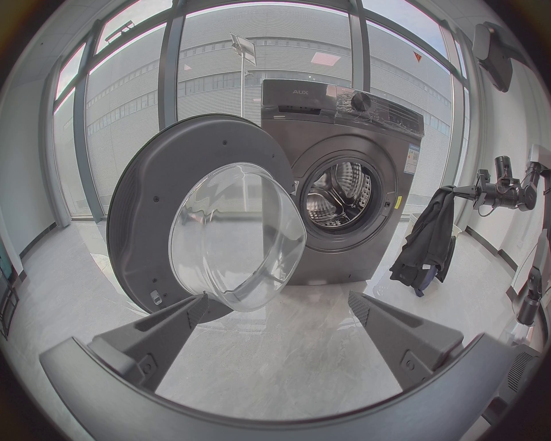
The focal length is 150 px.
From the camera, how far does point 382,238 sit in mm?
581

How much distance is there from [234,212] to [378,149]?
0.500 metres

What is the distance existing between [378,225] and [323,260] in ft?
0.926

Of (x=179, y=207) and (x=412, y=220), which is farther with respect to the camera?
(x=412, y=220)

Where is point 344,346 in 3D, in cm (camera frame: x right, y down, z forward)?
(28.0, 50.9, 44.9)

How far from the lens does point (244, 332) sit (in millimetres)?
518

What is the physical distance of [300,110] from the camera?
359mm

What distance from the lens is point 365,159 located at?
431 mm

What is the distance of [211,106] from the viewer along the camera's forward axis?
0.951 m

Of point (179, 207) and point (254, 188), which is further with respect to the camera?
point (254, 188)

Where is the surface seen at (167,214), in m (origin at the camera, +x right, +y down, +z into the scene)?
(-0.143, -0.008, 0.172)

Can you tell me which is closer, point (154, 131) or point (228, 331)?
point (228, 331)

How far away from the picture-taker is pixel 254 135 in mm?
251

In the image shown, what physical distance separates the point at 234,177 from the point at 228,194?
0.031 metres

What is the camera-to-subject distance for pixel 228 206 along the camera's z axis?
24.1 cm

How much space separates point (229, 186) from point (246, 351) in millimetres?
598

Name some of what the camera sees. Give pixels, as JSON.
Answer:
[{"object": "window wall", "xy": [131, 115]}]

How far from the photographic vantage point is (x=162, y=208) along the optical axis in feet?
0.538
